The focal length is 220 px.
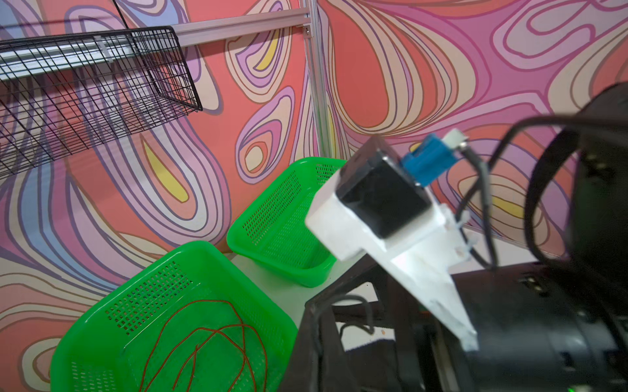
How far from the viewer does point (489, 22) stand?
378 millimetres

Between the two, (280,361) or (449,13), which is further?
(449,13)

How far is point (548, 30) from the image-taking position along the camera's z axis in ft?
1.123

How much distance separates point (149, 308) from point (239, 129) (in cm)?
41.6

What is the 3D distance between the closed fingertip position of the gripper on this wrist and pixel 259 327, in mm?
372

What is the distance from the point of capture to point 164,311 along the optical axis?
1.542 feet

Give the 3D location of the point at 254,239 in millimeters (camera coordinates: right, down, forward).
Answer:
(-156, 114, 570)

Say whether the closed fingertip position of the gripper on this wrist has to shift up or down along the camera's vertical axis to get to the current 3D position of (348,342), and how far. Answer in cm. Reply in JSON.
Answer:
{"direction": "down", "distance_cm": 19.3}

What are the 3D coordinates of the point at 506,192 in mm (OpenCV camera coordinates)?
(433, -2, 496)

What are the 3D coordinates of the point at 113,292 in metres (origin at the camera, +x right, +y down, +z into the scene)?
(-0.385, 0.177, 0.416)

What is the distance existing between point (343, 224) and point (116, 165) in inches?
18.64

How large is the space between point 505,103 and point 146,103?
665mm

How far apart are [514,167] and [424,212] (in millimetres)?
534

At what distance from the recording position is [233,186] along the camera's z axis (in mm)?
572

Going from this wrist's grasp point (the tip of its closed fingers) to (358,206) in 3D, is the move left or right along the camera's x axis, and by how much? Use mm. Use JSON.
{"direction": "right", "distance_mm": 17}

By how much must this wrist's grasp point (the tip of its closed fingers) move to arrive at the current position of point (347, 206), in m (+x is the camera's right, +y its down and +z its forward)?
(0.013, -0.045, -0.008)

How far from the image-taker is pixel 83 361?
0.358 metres

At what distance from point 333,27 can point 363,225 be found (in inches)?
24.62

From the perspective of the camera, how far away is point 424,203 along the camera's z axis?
85mm

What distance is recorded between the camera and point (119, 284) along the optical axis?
433mm

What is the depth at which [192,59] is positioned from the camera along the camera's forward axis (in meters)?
0.428

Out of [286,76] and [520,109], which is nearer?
[520,109]

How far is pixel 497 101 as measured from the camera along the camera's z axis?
424 millimetres

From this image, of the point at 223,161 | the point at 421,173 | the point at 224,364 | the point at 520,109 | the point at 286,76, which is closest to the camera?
the point at 421,173

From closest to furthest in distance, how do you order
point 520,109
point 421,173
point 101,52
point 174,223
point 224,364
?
1. point 421,173
2. point 101,52
3. point 224,364
4. point 520,109
5. point 174,223

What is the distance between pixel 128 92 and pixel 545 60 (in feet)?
2.284

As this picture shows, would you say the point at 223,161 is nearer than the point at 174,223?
No
